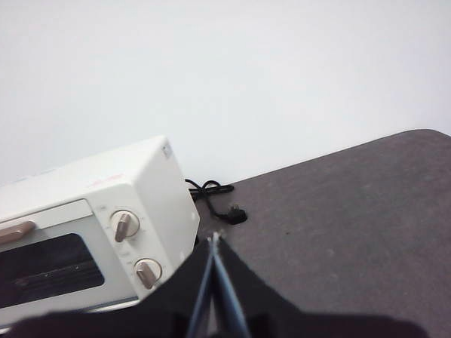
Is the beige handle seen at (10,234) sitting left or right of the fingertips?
left
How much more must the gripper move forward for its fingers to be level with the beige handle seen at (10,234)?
0.245 m
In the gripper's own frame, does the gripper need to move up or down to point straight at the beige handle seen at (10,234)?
down
